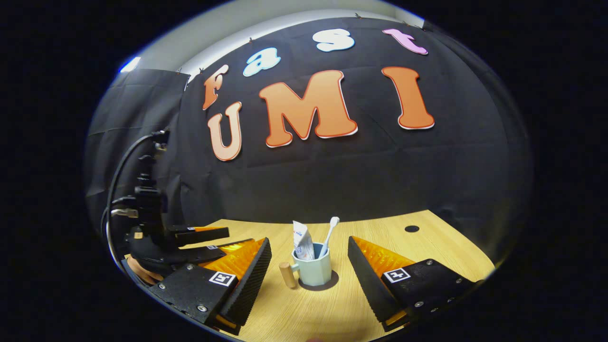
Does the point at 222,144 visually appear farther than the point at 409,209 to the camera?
Yes

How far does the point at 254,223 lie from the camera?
72.2 cm

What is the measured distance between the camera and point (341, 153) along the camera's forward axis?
1.722 ft

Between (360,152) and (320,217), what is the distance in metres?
0.343

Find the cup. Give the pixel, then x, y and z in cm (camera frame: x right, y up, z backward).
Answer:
(313, 270), at (1.8, -21.5, -24.9)

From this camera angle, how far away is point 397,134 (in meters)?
0.442

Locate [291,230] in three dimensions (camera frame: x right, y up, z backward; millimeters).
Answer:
(-55, -266, -609)

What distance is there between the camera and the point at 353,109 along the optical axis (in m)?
0.466

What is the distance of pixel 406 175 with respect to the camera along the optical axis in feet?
1.541

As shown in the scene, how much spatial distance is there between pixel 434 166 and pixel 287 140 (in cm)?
58.7

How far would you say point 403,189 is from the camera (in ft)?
1.597

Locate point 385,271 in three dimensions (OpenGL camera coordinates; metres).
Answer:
(0.055, -0.075, -0.072)

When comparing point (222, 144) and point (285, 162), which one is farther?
point (222, 144)

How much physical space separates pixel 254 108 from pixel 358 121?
0.441 m

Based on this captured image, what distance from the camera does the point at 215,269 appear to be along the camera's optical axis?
76 mm

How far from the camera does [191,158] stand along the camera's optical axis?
2.378 ft

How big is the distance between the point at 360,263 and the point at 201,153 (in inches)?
36.87

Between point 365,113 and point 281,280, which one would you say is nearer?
point 281,280

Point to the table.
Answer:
(427, 246)
